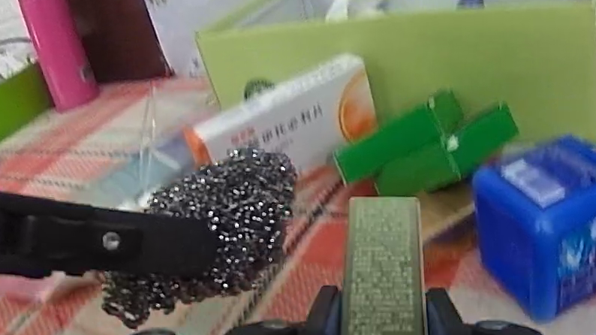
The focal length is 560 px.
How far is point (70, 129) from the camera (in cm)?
54.8
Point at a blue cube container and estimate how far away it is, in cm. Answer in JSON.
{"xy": [559, 223], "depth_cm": 20.3}
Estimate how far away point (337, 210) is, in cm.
32.3
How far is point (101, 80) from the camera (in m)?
0.705
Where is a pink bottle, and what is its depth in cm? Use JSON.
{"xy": [52, 35], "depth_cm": 59.9}
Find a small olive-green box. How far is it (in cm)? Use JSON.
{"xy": [384, 287], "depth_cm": 13.0}
